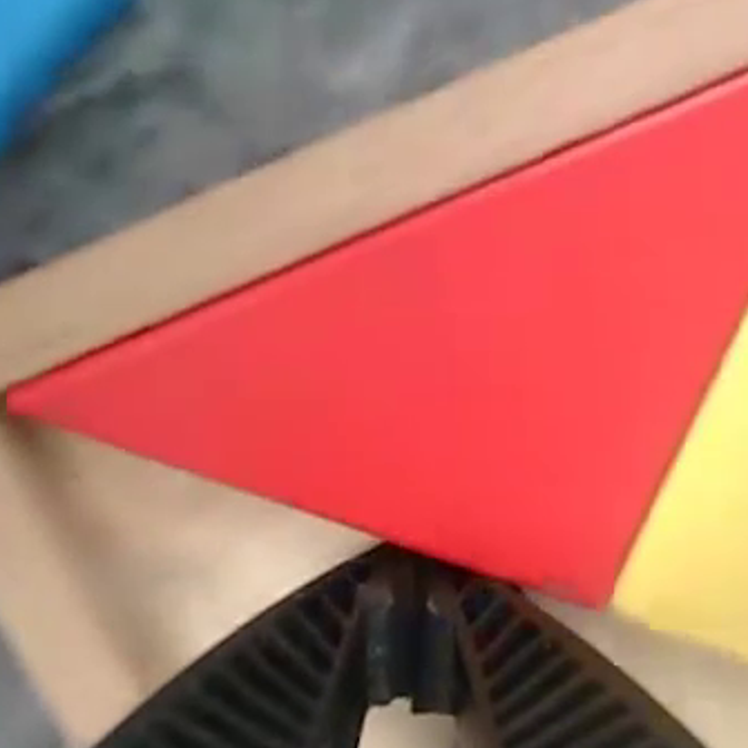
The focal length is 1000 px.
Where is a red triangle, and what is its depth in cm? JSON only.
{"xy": [474, 382], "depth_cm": 10.6}
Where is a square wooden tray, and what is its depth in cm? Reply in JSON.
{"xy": [110, 561], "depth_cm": 11.6}
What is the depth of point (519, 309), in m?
0.104
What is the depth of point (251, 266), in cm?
10.1
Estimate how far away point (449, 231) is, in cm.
10.1
